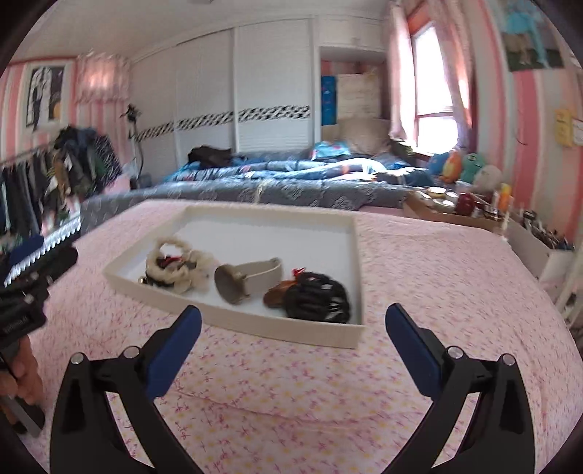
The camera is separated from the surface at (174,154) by 2.81 m.
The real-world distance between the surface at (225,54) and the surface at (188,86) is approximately 0.68 m.
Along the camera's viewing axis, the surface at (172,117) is 2.55 m out.
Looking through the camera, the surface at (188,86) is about 2.33 m away.
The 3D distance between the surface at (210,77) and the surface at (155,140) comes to 1.28 m.
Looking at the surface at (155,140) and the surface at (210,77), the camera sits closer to the surface at (210,77).
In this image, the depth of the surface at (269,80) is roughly 2.25 m.
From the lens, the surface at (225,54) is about 2.10 m away.
